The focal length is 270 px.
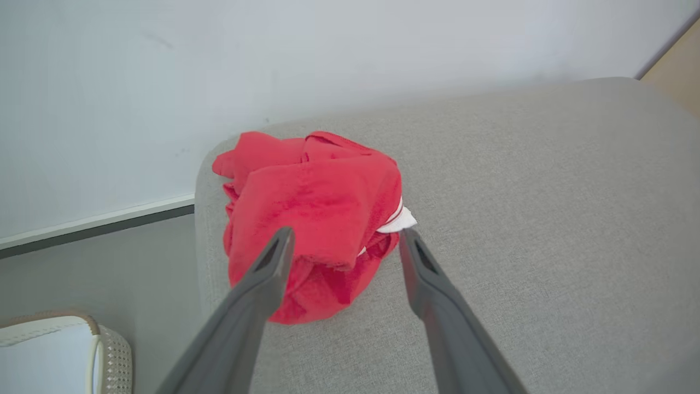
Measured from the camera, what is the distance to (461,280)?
0.924ft

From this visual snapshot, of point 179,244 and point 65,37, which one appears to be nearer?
point 65,37

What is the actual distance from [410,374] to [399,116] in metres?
0.36

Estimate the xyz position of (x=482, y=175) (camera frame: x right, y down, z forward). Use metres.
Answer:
(0.185, -0.059, 0.360)

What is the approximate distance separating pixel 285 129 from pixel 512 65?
1.841 ft

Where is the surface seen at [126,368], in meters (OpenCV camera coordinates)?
(-0.406, 0.275, 0.471)

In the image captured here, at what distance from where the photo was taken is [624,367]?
0.833 feet

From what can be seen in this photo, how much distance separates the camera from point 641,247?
31.2 cm

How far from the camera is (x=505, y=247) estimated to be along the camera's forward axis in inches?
11.98

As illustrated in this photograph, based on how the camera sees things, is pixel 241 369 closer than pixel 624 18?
Yes

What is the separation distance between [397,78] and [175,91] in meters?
0.42

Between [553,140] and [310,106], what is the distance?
44.2 centimetres

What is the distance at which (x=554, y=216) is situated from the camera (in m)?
0.33

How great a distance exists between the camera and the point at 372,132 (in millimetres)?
405

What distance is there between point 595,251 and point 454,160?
0.663 ft

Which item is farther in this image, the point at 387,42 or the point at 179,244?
the point at 179,244

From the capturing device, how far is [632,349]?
260 millimetres

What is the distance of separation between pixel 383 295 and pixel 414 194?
0.448 ft

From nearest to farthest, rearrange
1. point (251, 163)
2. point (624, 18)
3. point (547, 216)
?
point (251, 163) < point (547, 216) < point (624, 18)

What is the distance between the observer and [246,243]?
0.19 metres

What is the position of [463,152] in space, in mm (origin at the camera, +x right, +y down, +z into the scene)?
(169, -97, 385)

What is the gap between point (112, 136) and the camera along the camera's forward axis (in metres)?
0.47

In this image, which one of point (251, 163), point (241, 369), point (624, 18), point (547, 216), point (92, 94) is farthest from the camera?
point (624, 18)
